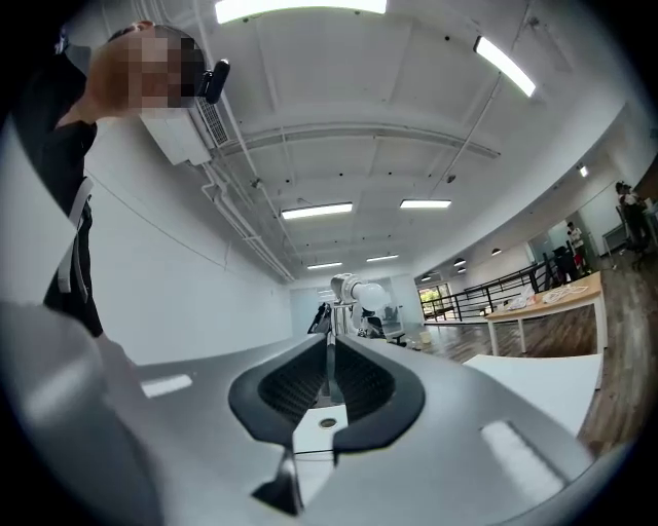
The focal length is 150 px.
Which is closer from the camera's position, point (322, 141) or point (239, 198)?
point (322, 141)

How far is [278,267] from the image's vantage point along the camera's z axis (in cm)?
454.2

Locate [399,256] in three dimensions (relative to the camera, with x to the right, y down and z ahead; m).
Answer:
(2.643, -0.121, 5.906)

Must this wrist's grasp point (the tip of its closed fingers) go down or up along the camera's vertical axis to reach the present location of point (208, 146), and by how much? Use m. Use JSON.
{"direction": "up", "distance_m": 1.321}

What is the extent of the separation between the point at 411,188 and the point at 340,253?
363.8 centimetres

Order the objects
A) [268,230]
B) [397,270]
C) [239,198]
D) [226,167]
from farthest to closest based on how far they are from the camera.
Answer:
[397,270], [268,230], [239,198], [226,167]

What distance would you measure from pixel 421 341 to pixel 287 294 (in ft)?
16.394

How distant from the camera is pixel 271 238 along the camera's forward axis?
14.475ft

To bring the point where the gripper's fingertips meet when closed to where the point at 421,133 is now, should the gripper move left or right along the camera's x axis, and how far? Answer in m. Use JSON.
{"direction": "right", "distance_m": 1.323}

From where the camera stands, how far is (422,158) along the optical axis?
8.127ft

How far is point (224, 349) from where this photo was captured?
6.657ft

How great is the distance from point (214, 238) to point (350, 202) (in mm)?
2476

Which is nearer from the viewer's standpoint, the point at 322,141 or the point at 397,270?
the point at 322,141

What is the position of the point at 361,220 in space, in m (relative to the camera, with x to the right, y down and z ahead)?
(0.834, -1.168, 4.492)

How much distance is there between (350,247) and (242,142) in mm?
5116

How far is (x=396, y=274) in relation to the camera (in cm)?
570.5

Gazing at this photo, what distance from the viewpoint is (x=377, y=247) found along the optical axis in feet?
19.928

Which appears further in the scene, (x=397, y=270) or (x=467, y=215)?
(x=397, y=270)

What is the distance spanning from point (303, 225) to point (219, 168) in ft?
9.237

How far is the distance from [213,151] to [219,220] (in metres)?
1.462

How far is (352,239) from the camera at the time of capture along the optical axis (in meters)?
5.697

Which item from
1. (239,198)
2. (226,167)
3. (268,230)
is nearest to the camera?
(226,167)

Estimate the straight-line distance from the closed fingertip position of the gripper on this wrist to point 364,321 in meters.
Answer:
2.533

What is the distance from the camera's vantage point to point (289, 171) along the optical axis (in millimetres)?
2516

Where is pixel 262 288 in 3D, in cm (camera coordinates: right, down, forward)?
(-202.0, 82.5, 413.5)

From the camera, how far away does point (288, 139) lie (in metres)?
1.787

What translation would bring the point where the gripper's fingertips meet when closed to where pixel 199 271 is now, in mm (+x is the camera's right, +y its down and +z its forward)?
(-2007, 135, 1791)
